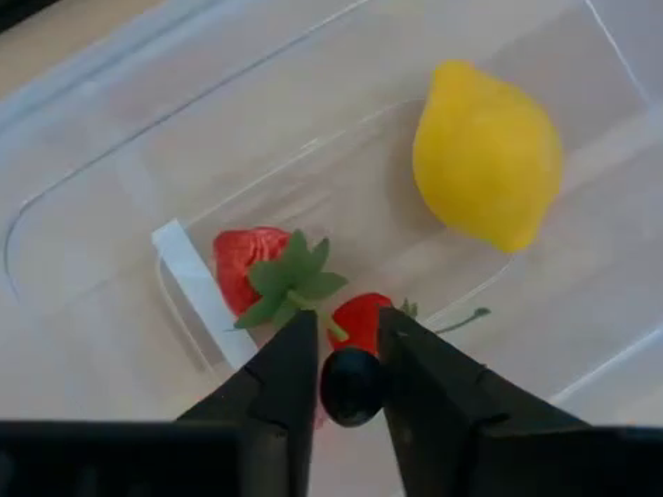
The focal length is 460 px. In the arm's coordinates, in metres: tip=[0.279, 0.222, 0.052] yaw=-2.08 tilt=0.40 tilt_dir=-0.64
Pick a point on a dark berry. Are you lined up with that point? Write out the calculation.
Dark berry: at (351, 388)
Going straight down, the gripper lands at: (312, 308)
Offset right in the image ~ 0.000 m
Offset up in the image ~ -0.009 m
Image right, in the arm's axes = (cos(yaw), sin(yaw)) = (cos(-2.08), sin(-2.08)) = (-0.487, -0.873)
Image up, in the arm's axes = (-sin(yaw), cos(yaw)) = (0.873, -0.487)
Move = offset right * image right + offset up * image up = 0.000 * (-0.487, -0.873) + (-0.009) * (0.873, -0.487) = (-0.008, 0.004) m
Target = tip + move = (0.279, 0.222) + (-0.008, 0.004) = (0.271, 0.226) m
Length of the move = sqrt((-0.008)**2 + 0.004**2) = 0.009 m
Lined up (within 0.02 m)? 0.009 < 0.02, so yes
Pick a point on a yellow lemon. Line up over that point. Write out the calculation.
Yellow lemon: at (486, 152)
Going straight down, the gripper lands at: (312, 308)
Offset right in the image ~ 0.052 m
Offset up in the image ~ 0.050 m
Image right, in the arm's axes = (cos(yaw), sin(yaw)) = (cos(-2.08), sin(-2.08)) = (-0.487, -0.873)
Image up, in the arm's axes = (-sin(yaw), cos(yaw)) = (0.873, -0.487)
Move = offset right * image right + offset up * image up = 0.052 * (-0.487, -0.873) + 0.050 * (0.873, -0.487) = (0.018, -0.070) m
Target = tip + move = (0.279, 0.222) + (0.018, -0.070) = (0.297, 0.152) m
Length of the move = sqrt(0.018**2 + (-0.070)**2) = 0.072 m
Already lined up (within 0.02 m)? 0.072 >= 0.02, so no
